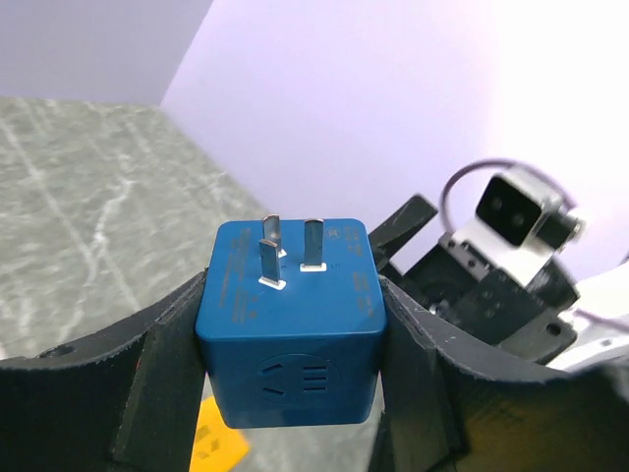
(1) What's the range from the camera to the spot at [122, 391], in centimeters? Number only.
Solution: 7.4
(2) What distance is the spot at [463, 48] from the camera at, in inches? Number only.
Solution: 25.0
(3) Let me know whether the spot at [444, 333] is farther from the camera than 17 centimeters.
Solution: nope
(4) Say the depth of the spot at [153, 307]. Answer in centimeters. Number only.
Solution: 10.7
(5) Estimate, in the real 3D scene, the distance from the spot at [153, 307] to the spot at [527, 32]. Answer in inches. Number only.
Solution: 28.3
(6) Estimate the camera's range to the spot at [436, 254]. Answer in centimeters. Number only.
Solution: 28.1
